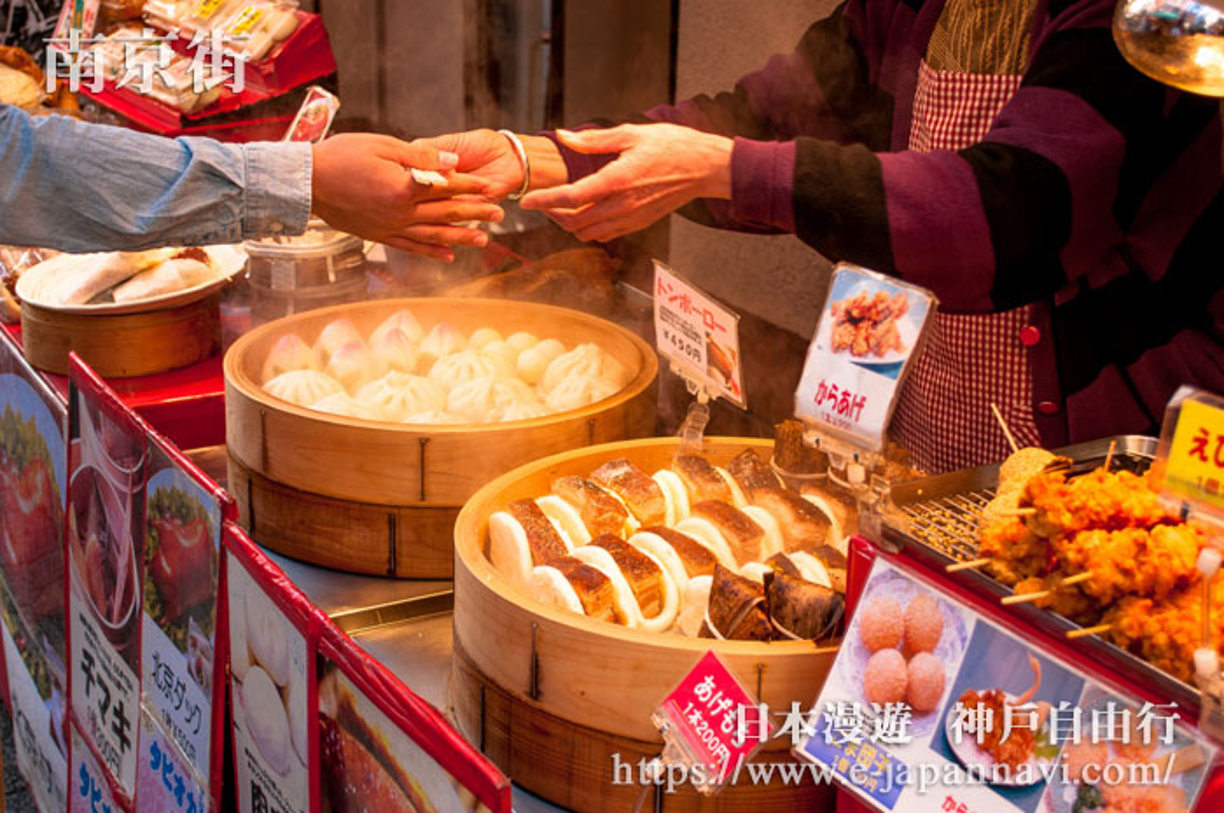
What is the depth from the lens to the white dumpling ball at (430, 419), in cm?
287.5
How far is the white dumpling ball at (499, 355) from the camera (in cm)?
332.0
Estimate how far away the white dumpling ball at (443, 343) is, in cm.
337.3
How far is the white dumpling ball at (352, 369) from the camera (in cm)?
320.1
